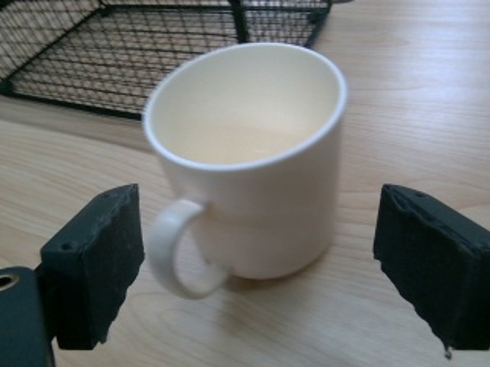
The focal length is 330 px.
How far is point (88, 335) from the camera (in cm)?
6.8
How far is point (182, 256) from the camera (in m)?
0.196
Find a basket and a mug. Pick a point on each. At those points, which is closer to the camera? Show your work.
Basket: at (78, 54), depth: about 39.5 cm
Mug: at (244, 113), depth: about 17.3 cm
Depths: 17.3 < 39.5
Closer to the camera: mug
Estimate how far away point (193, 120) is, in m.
0.165
